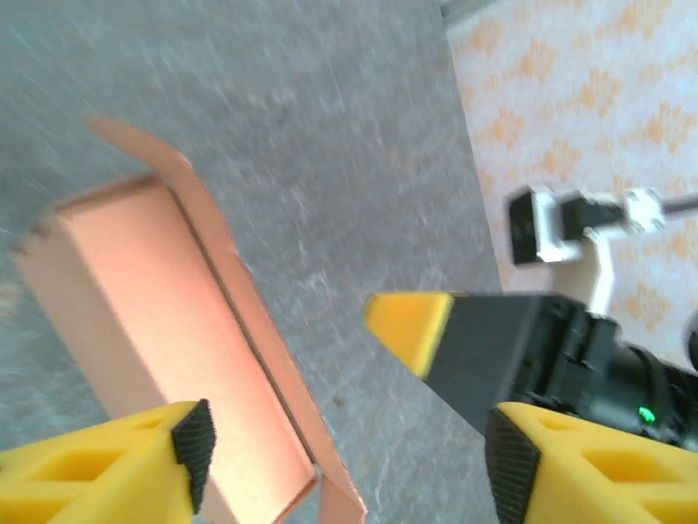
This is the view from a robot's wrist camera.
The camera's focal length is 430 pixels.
the spot at pixel (x=262, y=199) camera range: 32.9cm
the spot at pixel (x=230, y=469) camera range: 16.8cm
the spot at pixel (x=448, y=288) camera range: 50.8cm
